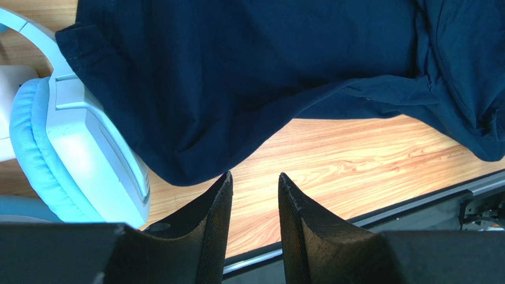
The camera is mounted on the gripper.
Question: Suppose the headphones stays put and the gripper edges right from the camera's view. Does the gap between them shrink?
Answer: no

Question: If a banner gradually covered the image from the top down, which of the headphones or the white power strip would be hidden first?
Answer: the white power strip

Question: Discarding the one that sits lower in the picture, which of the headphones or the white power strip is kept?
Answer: the white power strip

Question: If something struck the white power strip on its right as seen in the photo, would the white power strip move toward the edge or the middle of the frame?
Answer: the edge

